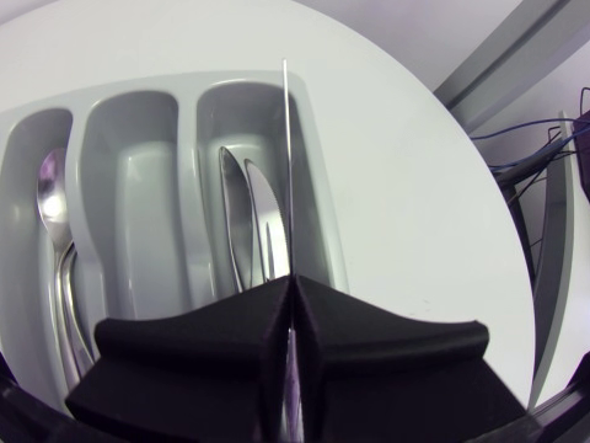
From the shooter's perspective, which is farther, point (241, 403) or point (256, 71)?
point (256, 71)

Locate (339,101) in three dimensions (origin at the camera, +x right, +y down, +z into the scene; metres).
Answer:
(0.040, -0.107, 0.231)

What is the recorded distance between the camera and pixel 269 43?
0.763 feet

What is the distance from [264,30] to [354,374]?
29.8 centimetres

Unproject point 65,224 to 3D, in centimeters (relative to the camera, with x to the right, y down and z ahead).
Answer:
(-14.5, 0.4, 13.3)

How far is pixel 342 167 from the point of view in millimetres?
212

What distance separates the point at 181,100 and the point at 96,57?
0.556 ft

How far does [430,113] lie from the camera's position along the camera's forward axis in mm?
261

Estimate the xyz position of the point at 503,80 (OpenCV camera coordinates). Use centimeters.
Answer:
(22.3, -14.7, 20.8)

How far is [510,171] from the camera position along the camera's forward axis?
2.406 feet

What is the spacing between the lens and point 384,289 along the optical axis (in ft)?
0.634

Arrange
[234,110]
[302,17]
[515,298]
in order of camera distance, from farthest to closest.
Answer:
[302,17] → [515,298] → [234,110]

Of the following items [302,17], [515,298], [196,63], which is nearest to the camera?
[196,63]

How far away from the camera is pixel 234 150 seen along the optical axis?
189mm

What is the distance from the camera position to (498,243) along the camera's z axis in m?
0.238

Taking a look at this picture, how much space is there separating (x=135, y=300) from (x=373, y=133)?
0.739 feet

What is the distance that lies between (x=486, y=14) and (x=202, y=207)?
0.594 meters

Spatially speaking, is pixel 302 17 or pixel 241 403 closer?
pixel 241 403

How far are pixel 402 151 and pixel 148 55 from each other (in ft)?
0.822

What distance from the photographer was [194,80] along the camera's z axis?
135mm

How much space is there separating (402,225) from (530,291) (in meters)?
0.213

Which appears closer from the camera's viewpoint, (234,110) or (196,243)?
(196,243)

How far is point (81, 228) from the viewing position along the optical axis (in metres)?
0.116
